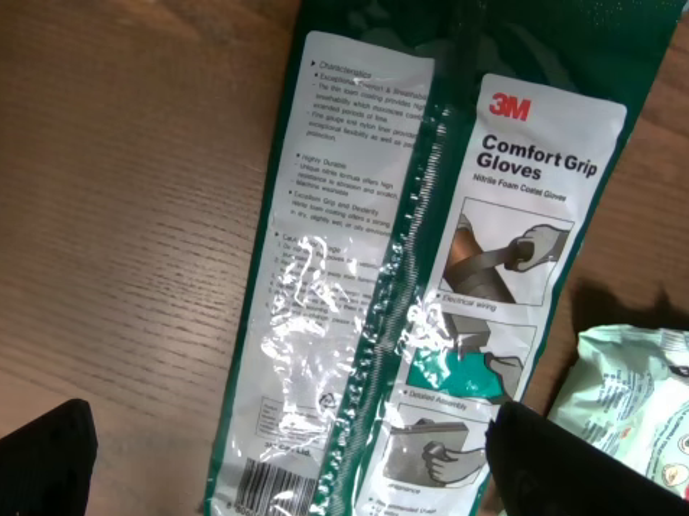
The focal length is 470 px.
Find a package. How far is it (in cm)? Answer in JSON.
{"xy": [462, 101], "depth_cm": 17.8}
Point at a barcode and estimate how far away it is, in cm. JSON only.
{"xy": [273, 492], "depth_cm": 22.8}
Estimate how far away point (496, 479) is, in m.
0.091
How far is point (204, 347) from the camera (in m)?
0.227
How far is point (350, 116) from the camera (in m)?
0.182
